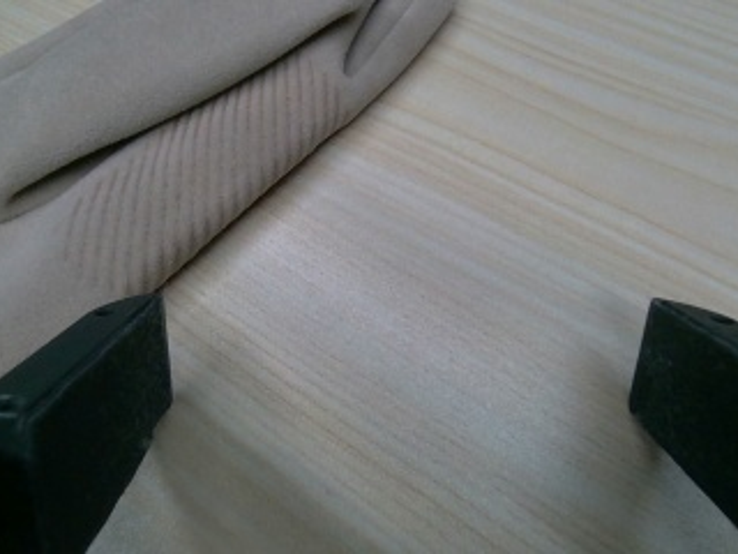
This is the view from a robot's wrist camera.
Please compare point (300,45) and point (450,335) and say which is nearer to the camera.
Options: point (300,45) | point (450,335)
point (450,335)

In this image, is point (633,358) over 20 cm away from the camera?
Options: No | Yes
No

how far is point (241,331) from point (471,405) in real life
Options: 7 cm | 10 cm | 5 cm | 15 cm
5 cm

